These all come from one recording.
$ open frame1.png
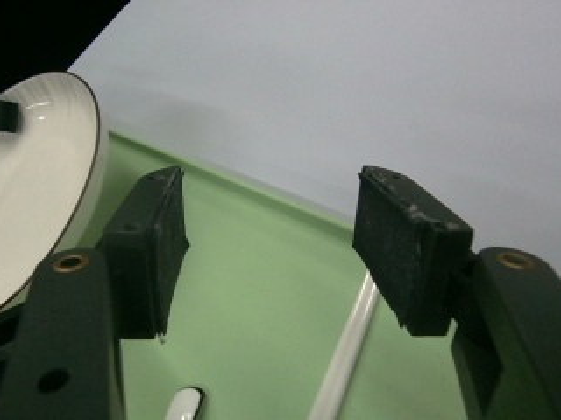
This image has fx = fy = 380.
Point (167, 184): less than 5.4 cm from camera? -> no
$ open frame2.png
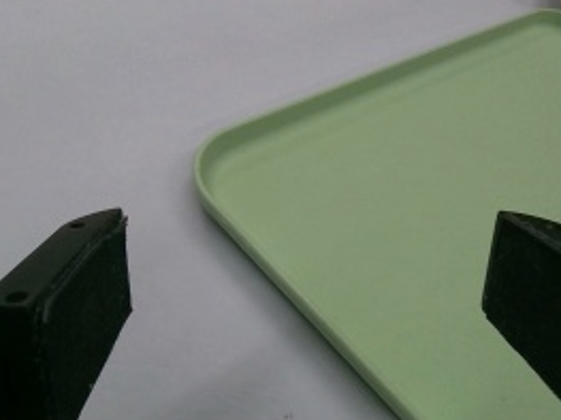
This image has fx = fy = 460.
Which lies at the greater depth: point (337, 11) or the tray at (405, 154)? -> point (337, 11)
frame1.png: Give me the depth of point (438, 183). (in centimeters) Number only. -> 18.9
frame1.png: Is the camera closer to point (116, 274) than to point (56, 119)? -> yes
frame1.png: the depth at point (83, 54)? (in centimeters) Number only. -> 51.2
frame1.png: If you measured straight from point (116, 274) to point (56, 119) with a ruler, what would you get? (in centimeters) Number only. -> 25.9
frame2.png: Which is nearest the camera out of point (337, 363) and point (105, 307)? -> point (105, 307)
